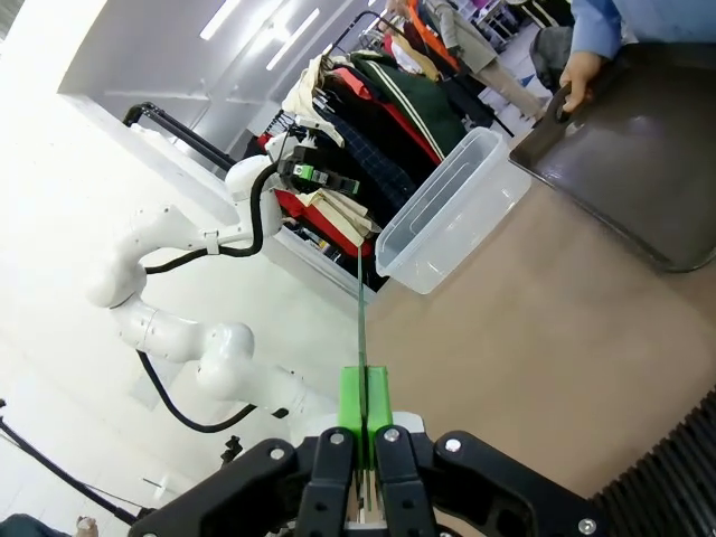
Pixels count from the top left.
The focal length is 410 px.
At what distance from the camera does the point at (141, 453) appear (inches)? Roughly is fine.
The depth is 99 in.
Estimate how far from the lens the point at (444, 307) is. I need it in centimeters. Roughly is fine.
It's roughly 66 cm from the lens.
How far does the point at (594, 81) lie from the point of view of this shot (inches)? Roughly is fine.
I'd say 19 in.
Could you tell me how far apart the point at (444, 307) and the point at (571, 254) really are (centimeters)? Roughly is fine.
I'd say 25 cm.
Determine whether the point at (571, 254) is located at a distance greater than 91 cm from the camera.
Nope
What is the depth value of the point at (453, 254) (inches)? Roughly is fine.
Depth: 27 in.
